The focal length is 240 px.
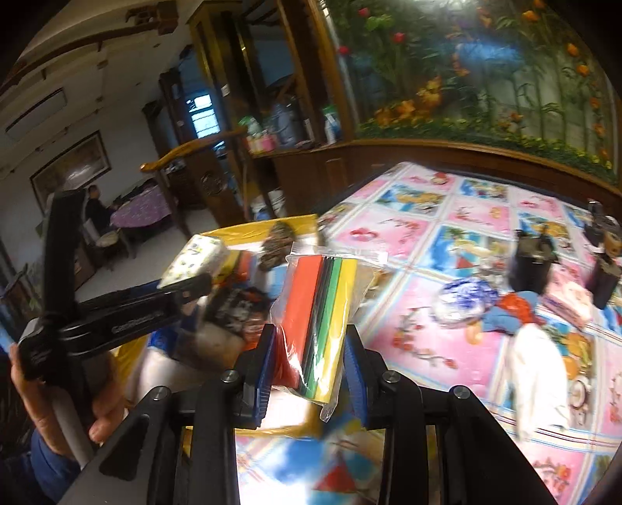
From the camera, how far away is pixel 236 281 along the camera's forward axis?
0.890 feet

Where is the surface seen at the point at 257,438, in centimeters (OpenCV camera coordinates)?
(-4.3, 14.8, 16.6)

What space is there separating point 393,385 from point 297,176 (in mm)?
1752

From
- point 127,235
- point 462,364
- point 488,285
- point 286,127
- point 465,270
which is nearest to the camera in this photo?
point 462,364

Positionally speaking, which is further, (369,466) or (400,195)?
(400,195)

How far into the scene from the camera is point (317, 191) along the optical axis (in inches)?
64.04

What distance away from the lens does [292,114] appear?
4.916 ft

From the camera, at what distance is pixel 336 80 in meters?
1.158

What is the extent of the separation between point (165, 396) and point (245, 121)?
2.234 m

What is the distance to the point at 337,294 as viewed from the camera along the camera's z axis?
0.405 ft

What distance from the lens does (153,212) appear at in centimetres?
292.1

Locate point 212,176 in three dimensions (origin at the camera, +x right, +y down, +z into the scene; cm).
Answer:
(-36.8, -35.8, 83.4)

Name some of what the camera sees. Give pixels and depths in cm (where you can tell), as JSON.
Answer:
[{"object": "box", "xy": [249, 233], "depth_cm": 40.3}, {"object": "white cloth", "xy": [537, 373]}]

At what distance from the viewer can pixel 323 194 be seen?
5.338ft

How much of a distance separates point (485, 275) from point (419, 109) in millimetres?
1242

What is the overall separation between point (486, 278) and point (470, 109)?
3.995 feet

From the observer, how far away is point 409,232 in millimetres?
363

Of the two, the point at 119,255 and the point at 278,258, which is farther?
the point at 119,255
